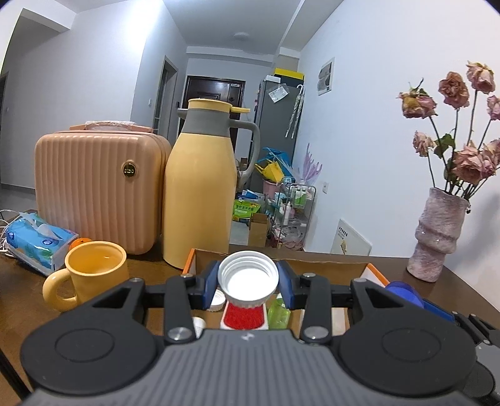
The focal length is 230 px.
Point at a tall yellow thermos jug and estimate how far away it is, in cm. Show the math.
Pixel: (200, 171)
Edges: (164, 176), (235, 192)
Apparent span = sqrt((235 - 164)**2 + (192 - 176)**2) = 73 px
True span ~ 13.3 cm
Distance = focal length * true span / apparent span = 230 * 13.3 / 73 = 41.9 cm
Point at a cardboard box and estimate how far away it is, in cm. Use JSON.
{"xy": [259, 221], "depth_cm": 219.0}
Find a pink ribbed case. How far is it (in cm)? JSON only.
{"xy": [89, 190], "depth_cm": 36.5}
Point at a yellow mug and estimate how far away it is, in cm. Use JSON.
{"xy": [96, 265], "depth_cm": 30.8}
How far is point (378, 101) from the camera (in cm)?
112.0
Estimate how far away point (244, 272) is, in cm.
14.9
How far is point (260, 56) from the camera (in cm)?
381.7
